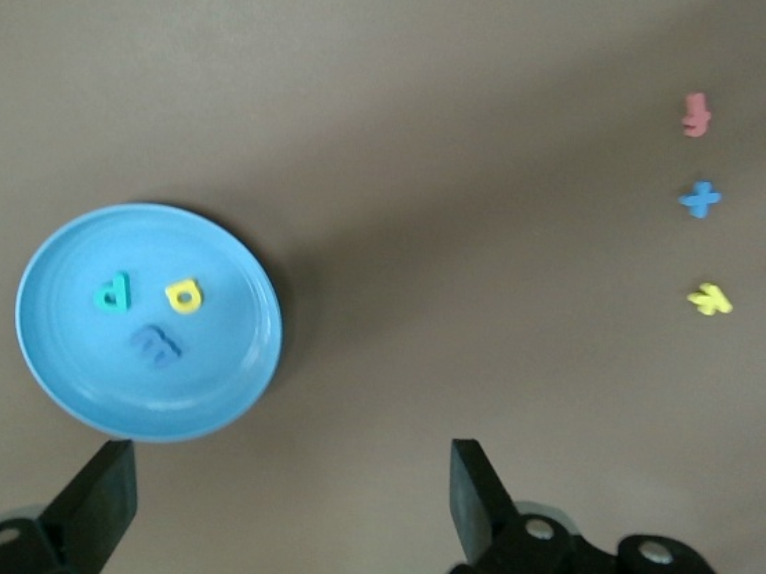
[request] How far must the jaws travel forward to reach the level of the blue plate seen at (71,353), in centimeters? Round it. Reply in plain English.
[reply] In the gripper's forward direction, the gap from the tips to the blue plate seen at (71,353) measures 25 centimetres.
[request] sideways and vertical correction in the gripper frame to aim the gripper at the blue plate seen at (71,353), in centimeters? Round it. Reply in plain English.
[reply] To center the blue plate seen at (71,353) on the tool axis, the gripper moves 19 centimetres to the left and 4 centimetres down.
